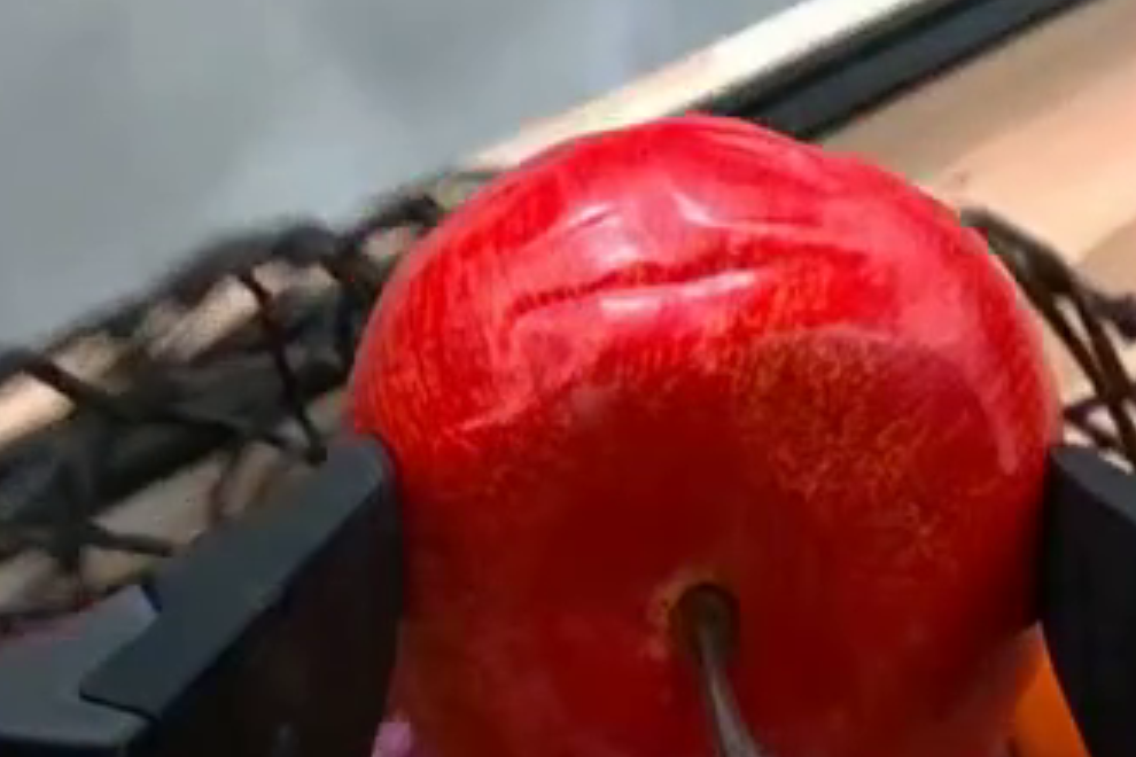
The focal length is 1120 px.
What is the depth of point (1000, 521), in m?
0.098
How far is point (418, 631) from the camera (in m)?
0.101
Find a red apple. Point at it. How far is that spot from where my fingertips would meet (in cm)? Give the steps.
Where the fingertips would meet: pixel (740, 499), depth ≈ 11.0 cm
Red apple: pixel (703, 397), depth ≈ 9.2 cm
Forward = object depth - fingertip depth = 9.2 - 11.0 = -1.8 cm
Right of the fingertips ≈ -0.5 cm
Down from the fingertips ≈ -1.1 cm
Distance = √(forward² + right² + down²) = √((-1.8)² + (-0.5)² + (-1.1)²) = 2.2 cm
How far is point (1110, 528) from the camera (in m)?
0.090
